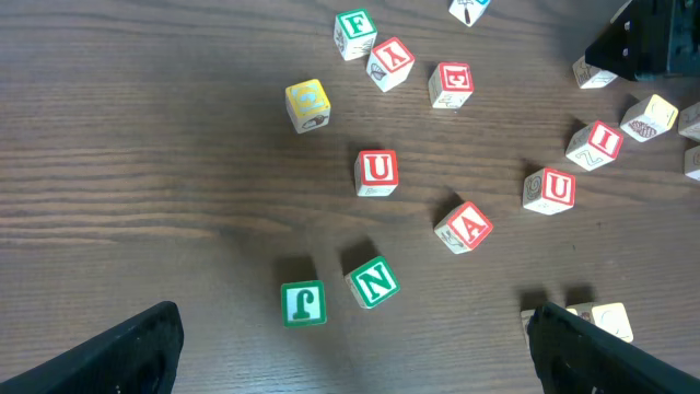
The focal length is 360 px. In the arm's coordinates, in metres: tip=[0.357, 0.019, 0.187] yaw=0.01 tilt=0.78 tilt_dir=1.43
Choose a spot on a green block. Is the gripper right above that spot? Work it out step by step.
Green block: pixel (302, 293)
Where the gripper would land: (316, 317)
Error right in the image ≈ -0.011 m
Error up in the image ≈ 0.016 m
Image right, in the arm's axes = (cos(yaw), sin(yaw)) = (cos(0.01), sin(0.01)) = (1.000, 0.010)
Image up, in the arm's axes = (-sin(yaw), cos(yaw)) = (-0.010, 1.000)
Move = error right * image right + error up * image up = -0.011 * (1.000, 0.010) + 0.016 * (-0.010, 1.000) = (-0.011, 0.016) m
Goal = tip + move = (0.357, 0.019) + (-0.011, 0.016) = (0.346, 0.035) m
Length of the move = sqrt((-0.011)^2 + 0.016^2) = 0.019 m
Lined up (within 0.02 m)? 0.019 < 0.02, so yes
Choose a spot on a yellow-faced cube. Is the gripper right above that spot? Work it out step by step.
Yellow-faced cube: pixel (304, 94)
Where the gripper would land: (316, 317)
Error right in the image ≈ -0.018 m
Error up in the image ≈ 0.176 m
Image right, in the arm's axes = (cos(yaw), sin(yaw)) = (cos(0.01), sin(0.01)) = (1.000, 0.010)
Image up, in the arm's axes = (-sin(yaw), cos(yaw)) = (-0.010, 1.000)
Move = error right * image right + error up * image up = -0.018 * (1.000, 0.010) + 0.176 * (-0.010, 1.000) = (-0.020, 0.176) m
Goal = tip + move = (0.357, 0.019) + (-0.020, 0.176) = (0.337, 0.195) m
Length of the move = sqrt((-0.020)^2 + 0.176^2) = 0.177 m
Lined up (within 0.02 m)? 0.177 >= 0.02, so no
